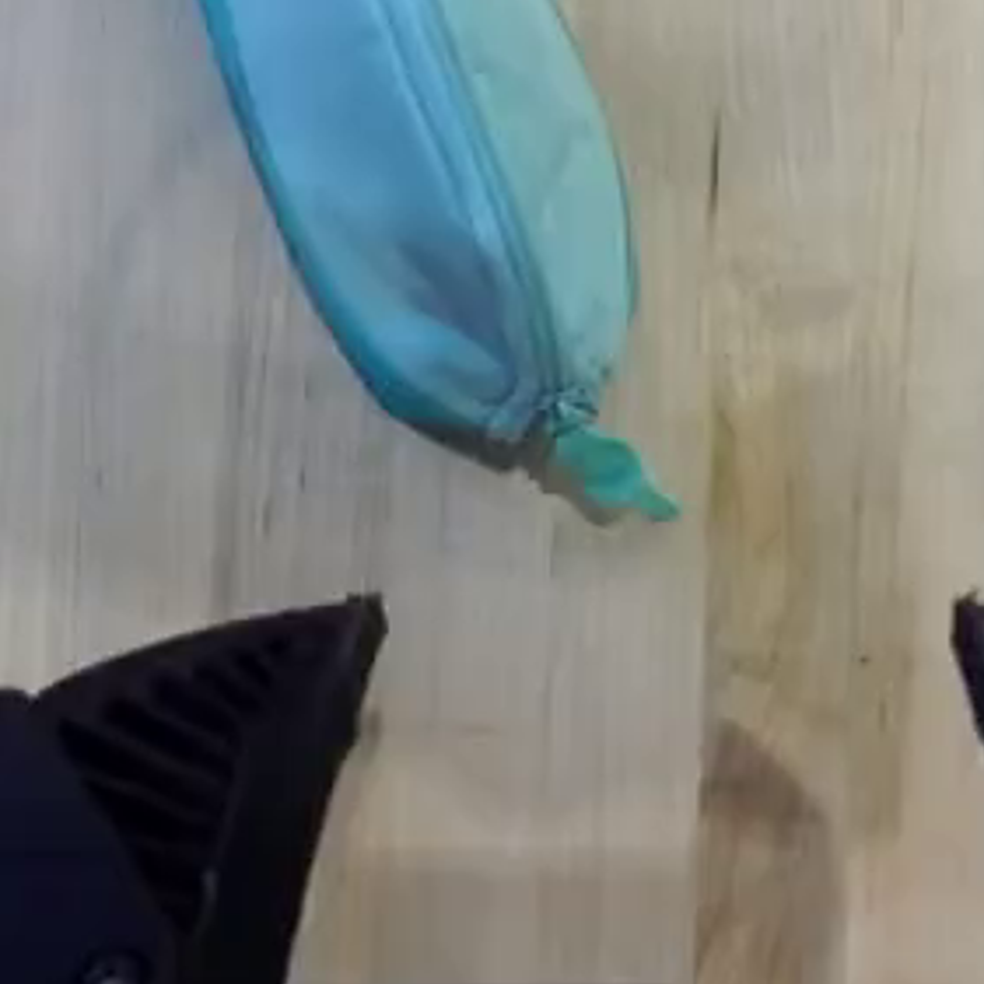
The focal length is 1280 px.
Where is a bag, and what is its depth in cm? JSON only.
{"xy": [425, 131], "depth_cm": 28.1}
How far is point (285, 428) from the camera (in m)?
0.345
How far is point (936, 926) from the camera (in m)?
0.380
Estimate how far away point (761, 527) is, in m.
0.378
